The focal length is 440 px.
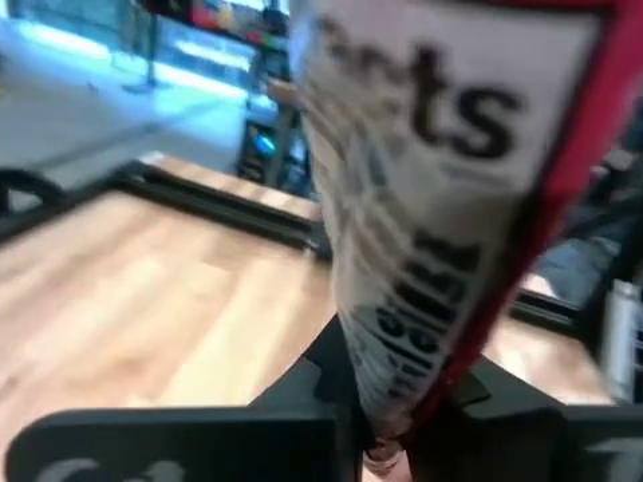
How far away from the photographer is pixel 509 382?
6.4cm

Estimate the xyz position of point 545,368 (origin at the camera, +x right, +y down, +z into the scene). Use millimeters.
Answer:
(303, 173, 570)

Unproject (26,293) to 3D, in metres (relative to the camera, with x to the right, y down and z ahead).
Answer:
(-0.329, 0.059, 0.489)

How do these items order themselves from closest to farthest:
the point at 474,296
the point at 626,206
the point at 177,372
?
the point at 474,296 → the point at 177,372 → the point at 626,206

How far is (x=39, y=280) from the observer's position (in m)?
0.51

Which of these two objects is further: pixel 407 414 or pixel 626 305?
pixel 626 305

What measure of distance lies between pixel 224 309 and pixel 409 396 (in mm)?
518

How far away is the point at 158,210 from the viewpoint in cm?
74.9

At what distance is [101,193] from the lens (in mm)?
725

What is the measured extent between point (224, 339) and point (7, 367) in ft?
0.67

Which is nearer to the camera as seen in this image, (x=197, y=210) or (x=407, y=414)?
(x=407, y=414)

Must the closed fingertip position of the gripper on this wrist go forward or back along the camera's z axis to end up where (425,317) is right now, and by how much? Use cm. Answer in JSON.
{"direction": "back", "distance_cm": 5.7}

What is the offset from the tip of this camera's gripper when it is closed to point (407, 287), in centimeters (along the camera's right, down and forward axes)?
(-0.4, -1.5, -5.8)

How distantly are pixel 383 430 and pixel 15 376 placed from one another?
0.44 m

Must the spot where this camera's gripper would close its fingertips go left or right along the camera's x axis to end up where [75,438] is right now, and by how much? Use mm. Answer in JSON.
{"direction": "left", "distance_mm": 34}

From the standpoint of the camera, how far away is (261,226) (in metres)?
0.74

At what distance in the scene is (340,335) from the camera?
8.4 centimetres

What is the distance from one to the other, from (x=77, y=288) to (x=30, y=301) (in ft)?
0.16

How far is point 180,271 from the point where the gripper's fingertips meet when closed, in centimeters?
54.2

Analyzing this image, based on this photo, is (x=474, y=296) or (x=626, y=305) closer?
(x=474, y=296)

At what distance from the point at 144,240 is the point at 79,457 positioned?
2.179 ft

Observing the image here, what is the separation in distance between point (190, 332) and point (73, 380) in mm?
131

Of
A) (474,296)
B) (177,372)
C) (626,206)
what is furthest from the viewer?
(626,206)

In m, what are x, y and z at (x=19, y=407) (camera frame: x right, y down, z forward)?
(-0.252, 0.139, 0.365)

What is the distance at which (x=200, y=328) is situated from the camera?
0.52 metres

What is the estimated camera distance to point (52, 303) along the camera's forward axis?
488 millimetres

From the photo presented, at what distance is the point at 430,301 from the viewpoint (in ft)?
0.17
